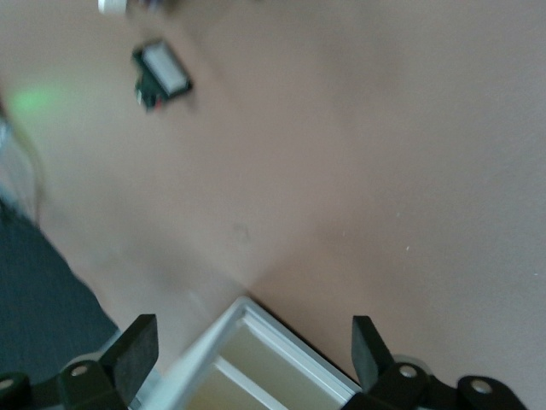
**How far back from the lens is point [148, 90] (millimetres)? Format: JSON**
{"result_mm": 315}

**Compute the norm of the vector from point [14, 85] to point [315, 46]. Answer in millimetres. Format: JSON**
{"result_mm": 433}

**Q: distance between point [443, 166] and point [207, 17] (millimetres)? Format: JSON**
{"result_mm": 222}

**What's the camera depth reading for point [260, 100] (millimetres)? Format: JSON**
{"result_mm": 288}

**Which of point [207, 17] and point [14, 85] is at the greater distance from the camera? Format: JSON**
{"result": "point [14, 85]"}

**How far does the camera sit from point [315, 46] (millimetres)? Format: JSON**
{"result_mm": 244}

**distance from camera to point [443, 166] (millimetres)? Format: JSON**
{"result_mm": 247}

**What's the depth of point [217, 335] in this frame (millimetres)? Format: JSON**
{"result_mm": 390}

